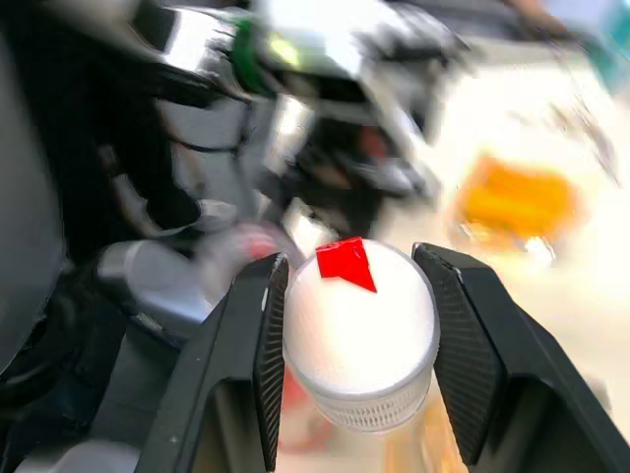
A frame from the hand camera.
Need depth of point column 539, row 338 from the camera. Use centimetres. About 6.2 cm.
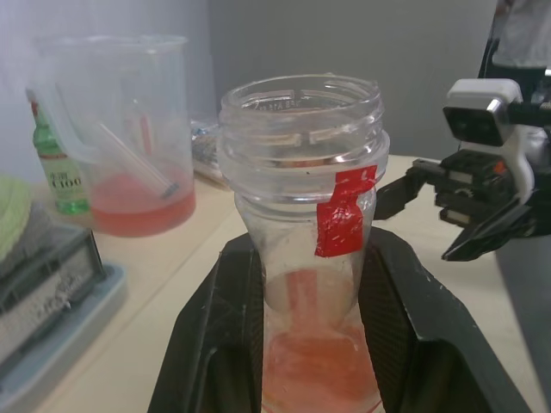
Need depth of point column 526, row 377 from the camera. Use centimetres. About 28.6 cm.
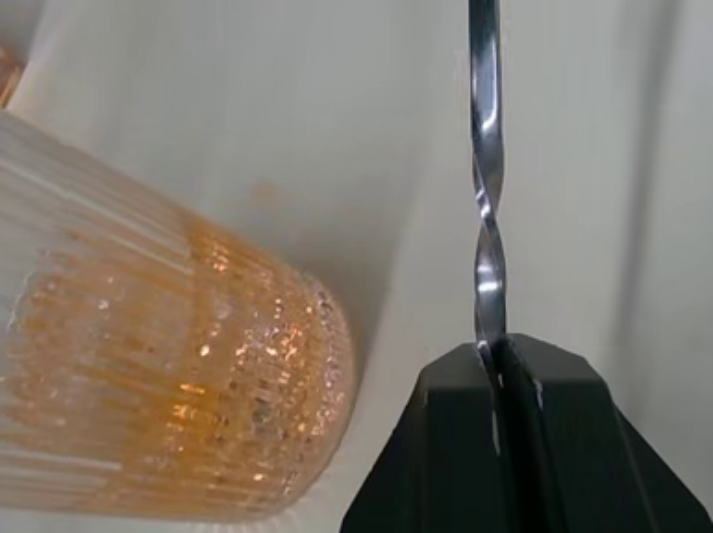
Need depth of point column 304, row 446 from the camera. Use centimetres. About 16.4 cm.
